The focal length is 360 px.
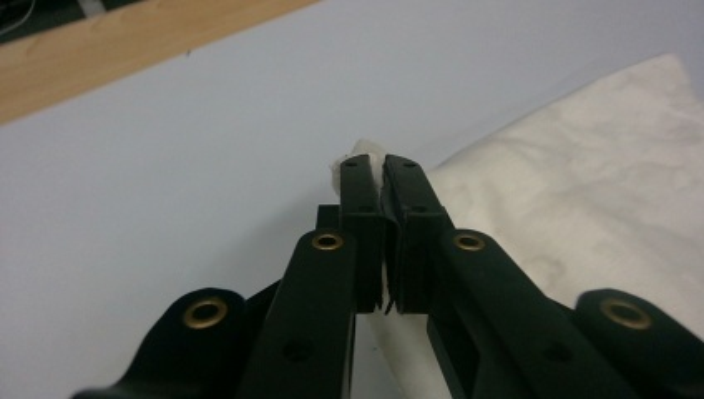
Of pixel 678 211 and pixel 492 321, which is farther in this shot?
pixel 678 211

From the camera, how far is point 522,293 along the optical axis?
6.2cm

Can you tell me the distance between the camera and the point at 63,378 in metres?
0.13

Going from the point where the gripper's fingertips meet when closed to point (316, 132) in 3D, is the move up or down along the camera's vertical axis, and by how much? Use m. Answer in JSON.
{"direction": "up", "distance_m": 0.031}

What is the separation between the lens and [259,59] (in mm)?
215

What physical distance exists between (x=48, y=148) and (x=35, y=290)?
2.88 inches

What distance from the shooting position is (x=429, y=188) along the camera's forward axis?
94 millimetres

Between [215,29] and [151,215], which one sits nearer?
[151,215]

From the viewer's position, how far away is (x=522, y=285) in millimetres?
64

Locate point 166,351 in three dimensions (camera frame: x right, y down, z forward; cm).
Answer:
(-2.8, 2.3, 5.3)

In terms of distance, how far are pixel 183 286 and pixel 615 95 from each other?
256 millimetres

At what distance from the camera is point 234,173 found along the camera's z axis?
173 mm

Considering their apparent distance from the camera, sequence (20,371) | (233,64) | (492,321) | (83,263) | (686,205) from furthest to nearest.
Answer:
(233,64) > (686,205) > (83,263) > (20,371) > (492,321)

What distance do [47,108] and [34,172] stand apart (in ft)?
0.13

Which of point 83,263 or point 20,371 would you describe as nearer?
point 20,371

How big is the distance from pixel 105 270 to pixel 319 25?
186 millimetres

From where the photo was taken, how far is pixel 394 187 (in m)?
0.10

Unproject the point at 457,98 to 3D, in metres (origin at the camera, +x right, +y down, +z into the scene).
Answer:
(0.061, -0.058, 0.208)

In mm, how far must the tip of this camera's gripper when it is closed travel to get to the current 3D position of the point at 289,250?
63

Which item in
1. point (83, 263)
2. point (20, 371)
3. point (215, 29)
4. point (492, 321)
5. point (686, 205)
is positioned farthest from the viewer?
point (215, 29)

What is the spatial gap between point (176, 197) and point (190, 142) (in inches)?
1.26

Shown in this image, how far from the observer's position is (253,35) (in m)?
0.23

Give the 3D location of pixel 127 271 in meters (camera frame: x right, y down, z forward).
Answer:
(-0.092, 0.029, 0.146)

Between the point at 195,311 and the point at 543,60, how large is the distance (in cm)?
25.1

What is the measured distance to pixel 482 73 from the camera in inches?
8.69

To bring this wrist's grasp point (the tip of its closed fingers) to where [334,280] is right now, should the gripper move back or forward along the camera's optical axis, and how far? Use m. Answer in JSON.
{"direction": "back", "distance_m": 0.042}

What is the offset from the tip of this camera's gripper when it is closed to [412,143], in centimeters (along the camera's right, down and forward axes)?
(2.7, -2.5, 8.2)
